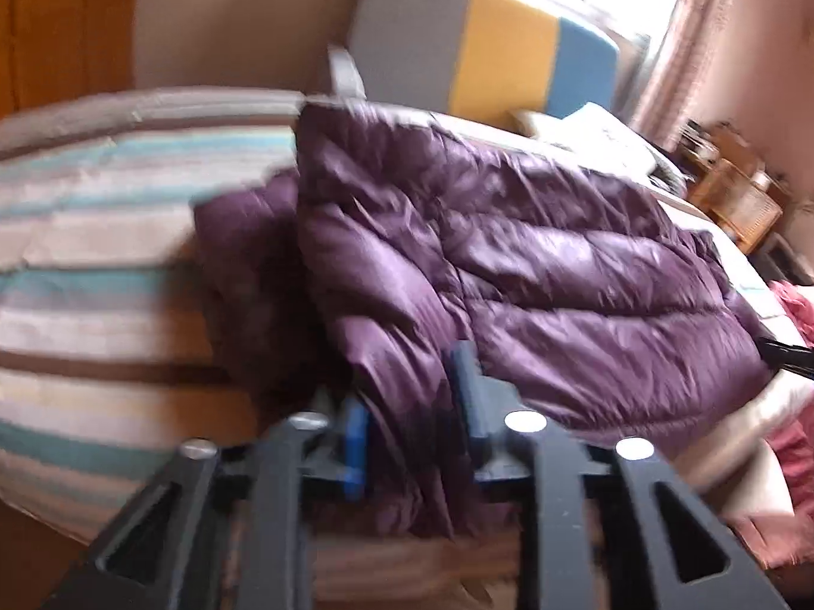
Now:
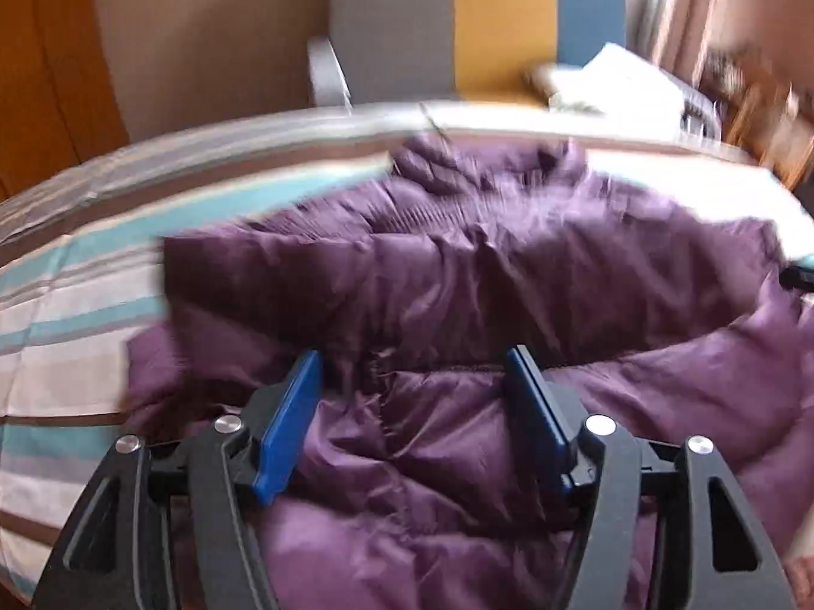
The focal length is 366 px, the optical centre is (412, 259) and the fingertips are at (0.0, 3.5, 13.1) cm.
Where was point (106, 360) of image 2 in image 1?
[152, 225]
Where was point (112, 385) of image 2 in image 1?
[159, 241]
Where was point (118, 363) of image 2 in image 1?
[171, 226]
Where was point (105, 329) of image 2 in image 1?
[152, 204]
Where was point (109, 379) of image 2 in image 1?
[155, 237]
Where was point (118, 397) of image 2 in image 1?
[168, 249]
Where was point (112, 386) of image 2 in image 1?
[159, 241]
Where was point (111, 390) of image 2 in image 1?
[158, 244]
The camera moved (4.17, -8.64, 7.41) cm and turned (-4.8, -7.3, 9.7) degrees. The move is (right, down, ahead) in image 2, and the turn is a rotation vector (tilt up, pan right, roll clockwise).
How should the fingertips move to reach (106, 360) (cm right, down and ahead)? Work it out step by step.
Match in image 1: (152, 225)
Lens distortion: too large to triangulate
Estimated depth: about 18.6 cm
Right of the camera: about -22.0 cm
Down from the camera: about 7.3 cm
From the fingertips = (right, down, depth) - fingertips = (-22.0, 7.3, 18.6) - (0.0, 3.5, 13.1) = (-22.0, 3.8, 5.5) cm
Is that point where the fingertips would close? no
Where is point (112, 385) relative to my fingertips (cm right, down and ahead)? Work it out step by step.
Match in image 1: (159, 241)
Lens distortion: too large to triangulate
Estimated depth: about 17.3 cm
Right of the camera: about -20.4 cm
Down from the camera: about 8.6 cm
From the fingertips = (right, down, depth) - fingertips = (-20.4, 8.6, 17.3) - (0.0, 3.5, 13.1) = (-20.4, 5.1, 4.2) cm
Is that point where the fingertips would close? no
